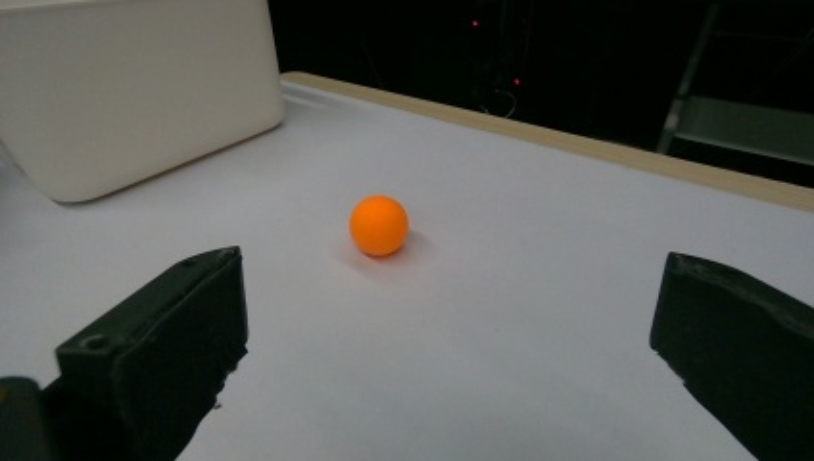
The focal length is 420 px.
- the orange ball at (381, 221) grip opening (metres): 0.037
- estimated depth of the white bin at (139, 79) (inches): 13.4
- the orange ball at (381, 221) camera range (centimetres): 26.6
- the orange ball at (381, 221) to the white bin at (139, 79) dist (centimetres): 24.8
